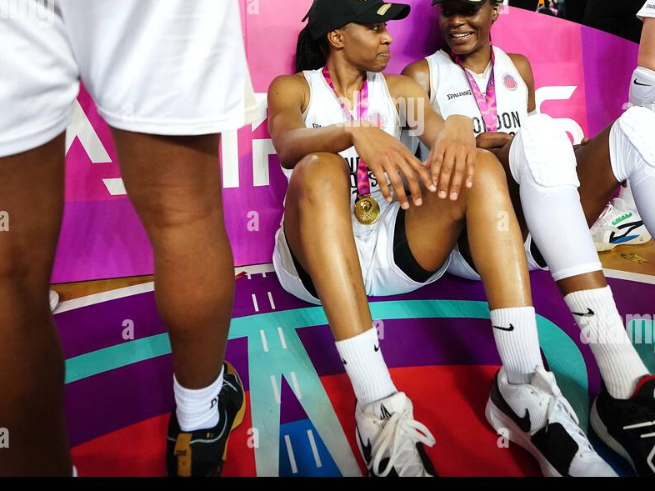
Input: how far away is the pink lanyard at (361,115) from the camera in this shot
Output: approximately 1402 mm
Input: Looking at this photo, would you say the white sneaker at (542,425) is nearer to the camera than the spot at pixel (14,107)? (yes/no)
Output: no
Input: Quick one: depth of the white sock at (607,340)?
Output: approximately 1026 mm
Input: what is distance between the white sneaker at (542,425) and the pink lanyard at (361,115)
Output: approximately 685 mm
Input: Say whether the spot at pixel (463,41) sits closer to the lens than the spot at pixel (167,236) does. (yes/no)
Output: no
